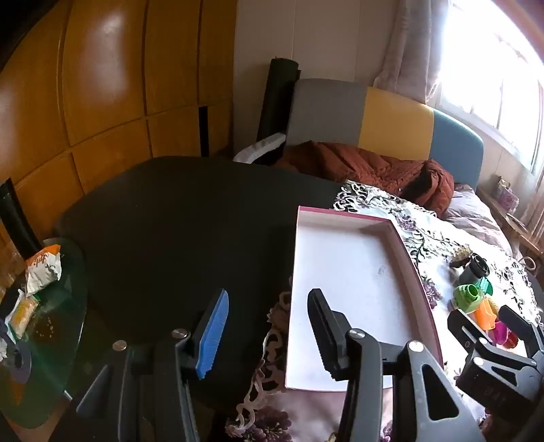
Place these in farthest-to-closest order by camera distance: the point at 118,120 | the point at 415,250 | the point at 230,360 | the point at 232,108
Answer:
the point at 232,108 → the point at 118,120 → the point at 415,250 → the point at 230,360

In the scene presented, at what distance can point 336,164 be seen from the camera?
2.415ft

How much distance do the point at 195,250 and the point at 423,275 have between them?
0.389 meters

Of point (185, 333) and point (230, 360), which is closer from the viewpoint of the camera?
point (185, 333)

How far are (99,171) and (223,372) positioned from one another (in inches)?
32.24

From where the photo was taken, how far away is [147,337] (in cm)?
19.7

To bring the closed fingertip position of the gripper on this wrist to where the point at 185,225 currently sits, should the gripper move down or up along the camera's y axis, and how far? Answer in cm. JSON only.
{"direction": "up", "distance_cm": 5.6}

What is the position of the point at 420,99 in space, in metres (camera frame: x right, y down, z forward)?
(0.805, -0.724, 0.689)

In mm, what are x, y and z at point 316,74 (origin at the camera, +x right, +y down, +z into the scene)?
(297, -986, 959)

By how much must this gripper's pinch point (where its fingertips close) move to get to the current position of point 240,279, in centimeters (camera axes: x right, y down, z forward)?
(-3.6, 2.2, 14.6)

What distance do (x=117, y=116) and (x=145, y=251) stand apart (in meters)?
0.677

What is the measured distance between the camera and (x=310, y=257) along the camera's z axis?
0.312 m

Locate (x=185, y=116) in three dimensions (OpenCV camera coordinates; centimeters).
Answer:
(-43.5, -64.5, 92.1)

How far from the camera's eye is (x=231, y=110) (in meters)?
1.265

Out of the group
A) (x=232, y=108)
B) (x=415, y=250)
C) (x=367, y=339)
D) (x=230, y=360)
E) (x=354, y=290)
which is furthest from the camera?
(x=232, y=108)

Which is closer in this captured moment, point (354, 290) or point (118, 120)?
point (354, 290)

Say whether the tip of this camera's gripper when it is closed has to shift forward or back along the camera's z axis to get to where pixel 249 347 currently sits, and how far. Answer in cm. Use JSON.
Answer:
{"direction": "forward", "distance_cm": 7.4}

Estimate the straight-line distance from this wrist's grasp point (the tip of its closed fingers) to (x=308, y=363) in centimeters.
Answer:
12.3

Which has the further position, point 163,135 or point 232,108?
point 232,108

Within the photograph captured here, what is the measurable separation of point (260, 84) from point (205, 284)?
1394mm

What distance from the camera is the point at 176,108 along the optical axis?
0.839 metres

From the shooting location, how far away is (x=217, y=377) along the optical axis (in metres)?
0.175

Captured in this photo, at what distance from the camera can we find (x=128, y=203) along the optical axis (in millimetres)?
426

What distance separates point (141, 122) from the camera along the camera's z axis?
2.258 feet

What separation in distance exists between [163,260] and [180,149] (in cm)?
91.2

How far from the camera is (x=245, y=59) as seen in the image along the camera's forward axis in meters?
1.040

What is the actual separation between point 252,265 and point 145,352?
23.5cm
